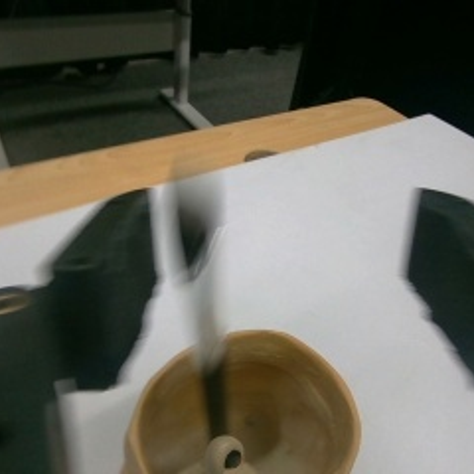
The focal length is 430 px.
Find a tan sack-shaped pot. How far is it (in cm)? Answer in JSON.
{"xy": [291, 409], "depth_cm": 18.6}
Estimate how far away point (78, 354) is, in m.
0.08
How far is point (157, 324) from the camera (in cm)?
25.7
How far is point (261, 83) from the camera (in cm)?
212.9
